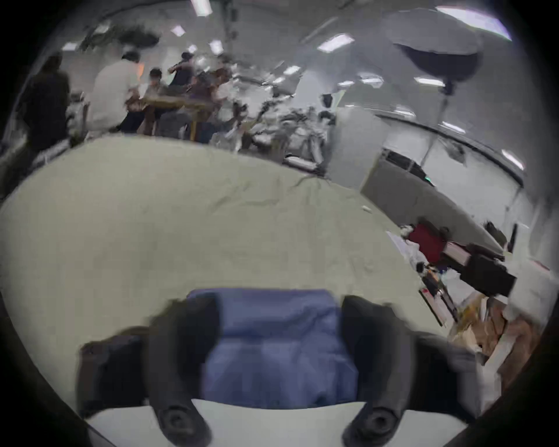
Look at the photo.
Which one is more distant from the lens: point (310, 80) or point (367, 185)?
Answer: The more distant is point (310, 80).
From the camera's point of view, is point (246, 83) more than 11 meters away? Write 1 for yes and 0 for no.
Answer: 0
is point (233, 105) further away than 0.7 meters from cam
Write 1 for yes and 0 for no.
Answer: 1
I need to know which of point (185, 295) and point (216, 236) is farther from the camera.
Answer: Point (216, 236) lies farther out.
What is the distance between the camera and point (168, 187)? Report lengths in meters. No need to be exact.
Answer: 0.4 meters or so.
